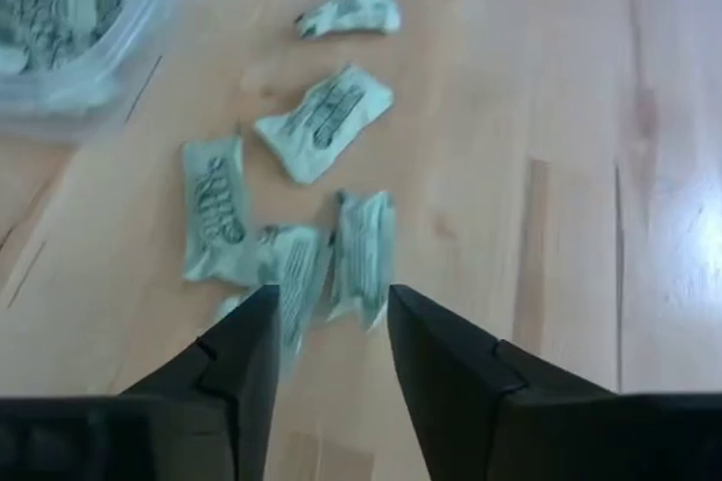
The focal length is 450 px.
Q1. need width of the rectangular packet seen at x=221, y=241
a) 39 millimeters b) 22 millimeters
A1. b) 22 millimeters

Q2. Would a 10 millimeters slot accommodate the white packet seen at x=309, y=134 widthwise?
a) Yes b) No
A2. b) No

